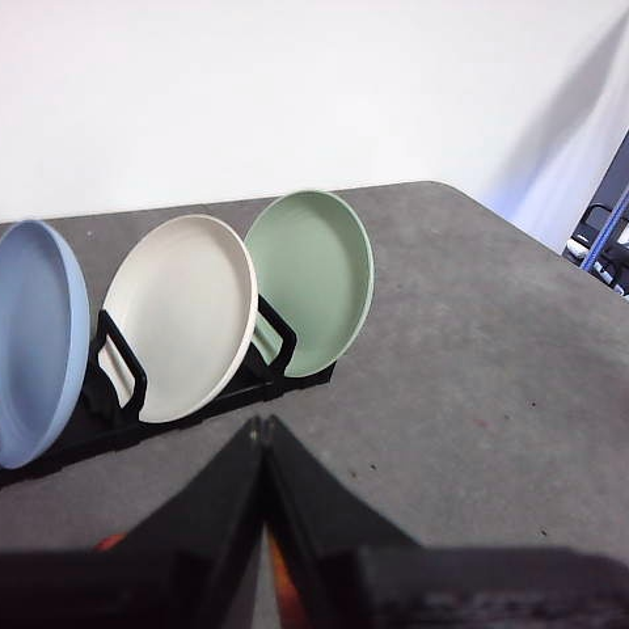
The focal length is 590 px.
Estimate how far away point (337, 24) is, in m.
0.883
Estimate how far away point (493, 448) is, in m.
0.632
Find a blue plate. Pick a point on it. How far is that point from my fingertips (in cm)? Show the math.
Where the fingertips would meet: at (262, 435), depth ≈ 13.3 cm
Blue plate: at (30, 326), depth ≈ 51.9 cm
Ahead = object depth - fingertip depth = 51.9 - 13.3 = 38.6 cm
Right of the fingertips ≈ -20.1 cm
Down from the fingertips ≈ -1.7 cm
Straight-line distance = sqrt(ahead^2 + right^2 + down^2) = sqrt(38.6^2 + (-20.1)^2 + (-1.7)^2) = 43.6 cm
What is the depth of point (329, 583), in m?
0.065
